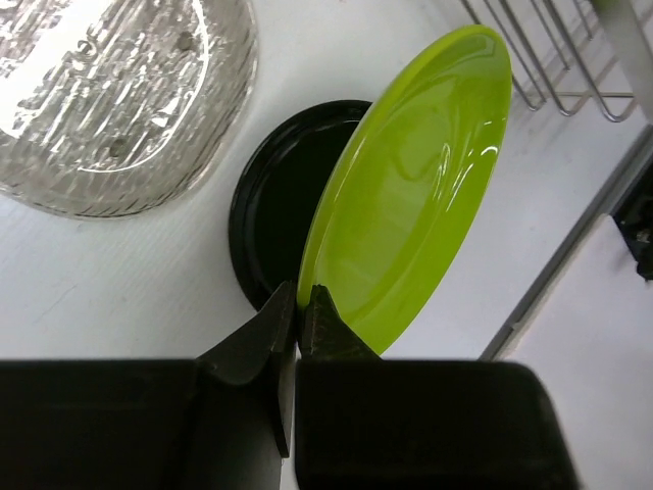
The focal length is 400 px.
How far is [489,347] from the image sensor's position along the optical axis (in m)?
0.350

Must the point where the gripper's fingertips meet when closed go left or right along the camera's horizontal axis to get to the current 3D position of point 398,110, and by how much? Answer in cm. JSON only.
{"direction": "right", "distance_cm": 3.7}

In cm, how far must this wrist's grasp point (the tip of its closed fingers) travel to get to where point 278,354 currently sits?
6.4

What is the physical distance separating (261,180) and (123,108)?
0.076m

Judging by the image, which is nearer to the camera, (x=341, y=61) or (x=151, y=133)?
(x=151, y=133)

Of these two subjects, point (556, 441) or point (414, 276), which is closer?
point (556, 441)

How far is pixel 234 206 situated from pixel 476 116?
0.129 metres

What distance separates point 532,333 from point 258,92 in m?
0.315

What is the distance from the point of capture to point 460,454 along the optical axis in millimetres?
29

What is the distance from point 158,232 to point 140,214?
13mm

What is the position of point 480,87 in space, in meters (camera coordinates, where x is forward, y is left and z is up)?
(0.172, -0.070, 0.070)

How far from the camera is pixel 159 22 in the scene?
194 mm

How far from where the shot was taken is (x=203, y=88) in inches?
8.19

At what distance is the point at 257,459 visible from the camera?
0.223 feet

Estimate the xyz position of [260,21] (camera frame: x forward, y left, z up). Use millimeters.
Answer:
(214, 31, 122)

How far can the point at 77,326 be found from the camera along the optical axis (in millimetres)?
211

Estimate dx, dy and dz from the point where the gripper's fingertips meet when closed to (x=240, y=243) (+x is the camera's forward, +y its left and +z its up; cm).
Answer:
(7.0, 3.8, 2.0)

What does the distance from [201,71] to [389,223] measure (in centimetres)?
12.4

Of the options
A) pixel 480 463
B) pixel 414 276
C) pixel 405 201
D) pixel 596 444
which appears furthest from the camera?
pixel 596 444

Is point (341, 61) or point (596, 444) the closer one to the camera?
point (341, 61)

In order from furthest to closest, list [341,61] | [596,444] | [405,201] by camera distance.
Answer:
[596,444] > [341,61] > [405,201]

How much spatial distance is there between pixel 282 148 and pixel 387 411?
0.200 metres

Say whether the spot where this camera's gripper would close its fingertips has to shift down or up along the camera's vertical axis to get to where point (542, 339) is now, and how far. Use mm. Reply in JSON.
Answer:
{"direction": "down", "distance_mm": 68}

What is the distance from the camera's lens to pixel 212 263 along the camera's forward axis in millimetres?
233

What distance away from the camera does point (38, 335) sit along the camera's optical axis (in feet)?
0.671

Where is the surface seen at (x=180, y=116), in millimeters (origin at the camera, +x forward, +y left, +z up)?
(207, 72, 68)

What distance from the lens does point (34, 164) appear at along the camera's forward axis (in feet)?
0.611
